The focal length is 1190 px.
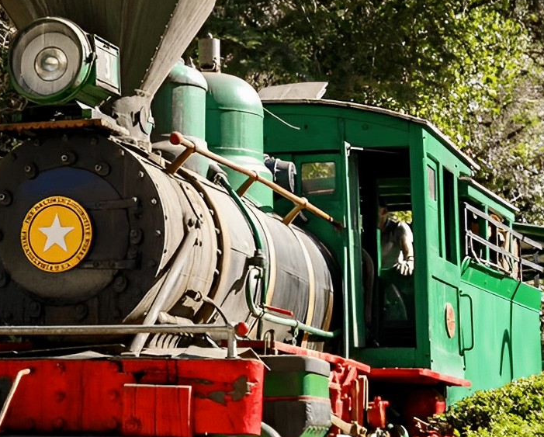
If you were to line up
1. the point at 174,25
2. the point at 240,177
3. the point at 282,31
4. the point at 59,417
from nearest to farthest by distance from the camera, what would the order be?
1. the point at 59,417
2. the point at 174,25
3. the point at 240,177
4. the point at 282,31

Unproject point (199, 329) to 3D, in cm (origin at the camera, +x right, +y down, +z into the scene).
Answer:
(-30, 46, 489)

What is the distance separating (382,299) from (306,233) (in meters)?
0.91

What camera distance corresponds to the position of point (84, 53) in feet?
18.4

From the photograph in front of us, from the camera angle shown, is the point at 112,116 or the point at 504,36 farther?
the point at 504,36

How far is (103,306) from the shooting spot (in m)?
5.66

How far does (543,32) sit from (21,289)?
11.1 meters

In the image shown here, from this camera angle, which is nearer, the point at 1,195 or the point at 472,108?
the point at 1,195

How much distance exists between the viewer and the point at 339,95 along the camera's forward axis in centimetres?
1508

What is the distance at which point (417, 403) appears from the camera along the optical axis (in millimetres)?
8413

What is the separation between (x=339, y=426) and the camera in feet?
21.5

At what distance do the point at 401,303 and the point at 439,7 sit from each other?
8464mm

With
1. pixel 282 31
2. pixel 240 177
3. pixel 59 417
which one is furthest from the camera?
pixel 282 31

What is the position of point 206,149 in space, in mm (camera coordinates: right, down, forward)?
(-380, -403, 6968)

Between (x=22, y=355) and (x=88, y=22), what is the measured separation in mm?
1723

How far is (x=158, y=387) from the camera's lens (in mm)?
5019

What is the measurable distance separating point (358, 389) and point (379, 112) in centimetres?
205

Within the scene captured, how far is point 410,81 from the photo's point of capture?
1545 cm

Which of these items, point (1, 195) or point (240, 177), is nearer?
point (1, 195)

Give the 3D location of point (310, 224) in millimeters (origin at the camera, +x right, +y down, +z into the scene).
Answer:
(259, 43, 8207)

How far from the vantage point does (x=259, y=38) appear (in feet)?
47.7

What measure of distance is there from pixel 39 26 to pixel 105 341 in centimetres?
156

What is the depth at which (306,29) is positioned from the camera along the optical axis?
1509 cm
